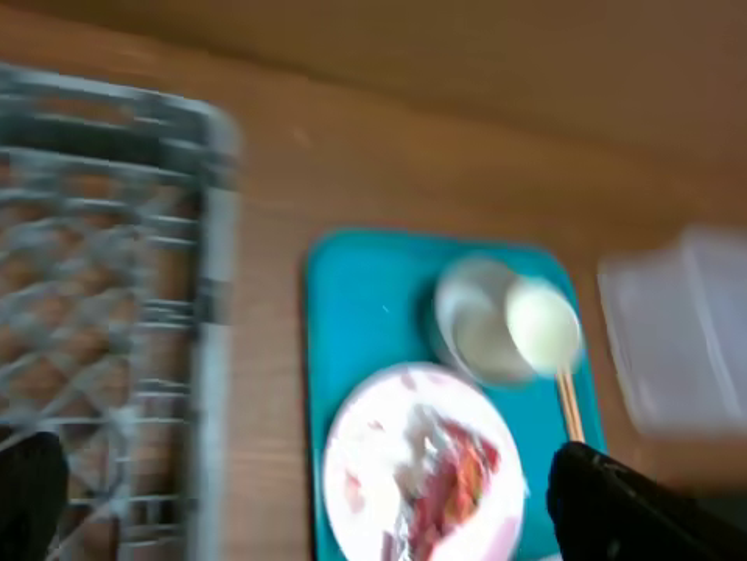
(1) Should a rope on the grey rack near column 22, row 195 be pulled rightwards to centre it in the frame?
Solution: yes
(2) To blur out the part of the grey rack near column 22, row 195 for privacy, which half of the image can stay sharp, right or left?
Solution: right
